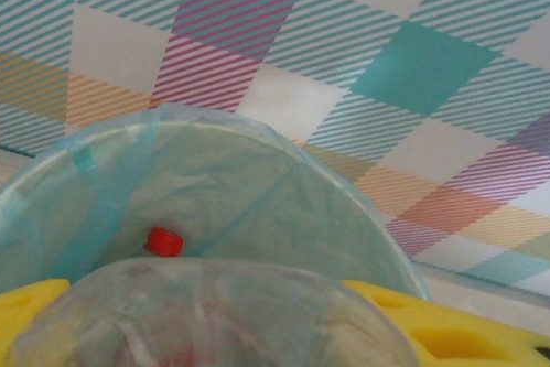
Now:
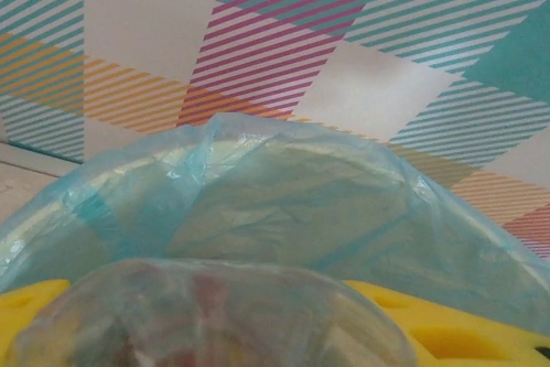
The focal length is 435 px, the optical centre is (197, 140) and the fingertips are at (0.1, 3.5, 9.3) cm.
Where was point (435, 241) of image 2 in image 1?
[307, 190]
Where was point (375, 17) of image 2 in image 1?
[283, 46]
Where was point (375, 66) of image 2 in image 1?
[287, 82]
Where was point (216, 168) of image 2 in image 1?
[162, 140]
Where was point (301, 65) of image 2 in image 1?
[235, 81]
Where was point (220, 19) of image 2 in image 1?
[174, 46]
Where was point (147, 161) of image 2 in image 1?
[118, 130]
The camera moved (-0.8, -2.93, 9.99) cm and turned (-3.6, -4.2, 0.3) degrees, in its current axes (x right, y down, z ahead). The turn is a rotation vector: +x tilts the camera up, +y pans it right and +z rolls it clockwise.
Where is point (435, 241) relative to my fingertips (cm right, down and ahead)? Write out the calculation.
In image 1: (307, 190)
Lens distortion: small
With the camera's turn undone = (307, 190) rotated by (3.6, 4.2, -0.3) degrees = (341, 163)
Disparity in x = 341 - 435 = -94 px
Pixels from centre = 341 - 197 = 144 px
Depth = (focal length * move right - pixels from centre * move ahead) / disparity = (435 * (-0.8) - 144 * 9.99) / (-94) = (-348 - 1438.56) / (-94) = -1786.56 / (-94) = 19.0 cm
Right of the camera = (x - centre x) * depth / focal length = (435 - 197) * 19.0 / 435 = 10.4 cm
Down from the camera = (y - centre y) * depth / focal length = (241 - 140) * 19.0 / 435 = 4.4 cm
Offset = (right, down, depth) - fingertips = (10.4, 4.4, 19.0) - (0.1, 3.5, 9.3) = (10.3, 0.9, 9.7) cm
Would the fingertips close on that exact spot? no
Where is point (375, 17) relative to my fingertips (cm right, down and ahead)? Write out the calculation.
In image 1: (283, 46)
Lens distortion: small
With the camera's turn undone = (283, 46) rotated by (3.6, 4.2, -0.3) degrees = (318, 14)
Disparity in x = 318 - 375 = -57 px
Pixels from centre = 318 - 197 = 121 px
Depth = (focal length * move right - pixels from centre * move ahead) / disparity = (435 * (-0.8) - 121 * 9.99) / (-57) = (-348 - 1208.79) / (-57) = -1556.79 / (-57) = 27.3 cm
Right of the camera = (x - centre x) * depth / focal length = (375 - 197) * 27.3 / 435 = 11.2 cm
Down from the camera = (y - centre y) * depth / focal length = (17 - 140) * 27.3 / 435 = -7.7 cm
Offset = (right, down, depth) - fingertips = (11.2, -7.7, 27.3) - (0.1, 3.5, 9.3) = (11.1, -11.2, 18.0) cm
Would the fingertips close on that exact spot? no
